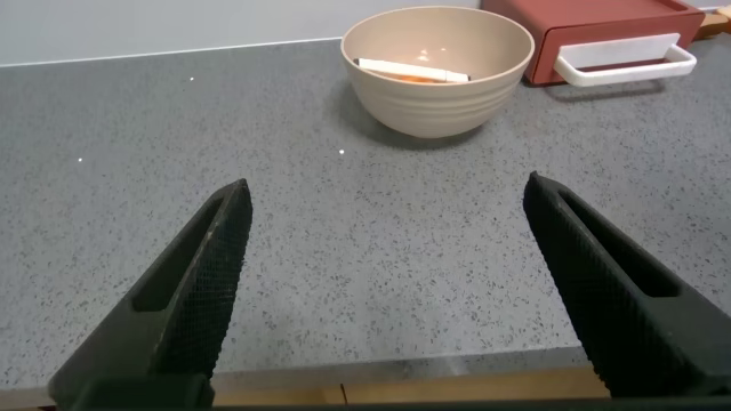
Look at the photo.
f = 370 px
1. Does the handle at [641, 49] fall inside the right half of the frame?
Yes.
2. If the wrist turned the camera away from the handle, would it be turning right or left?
Left.
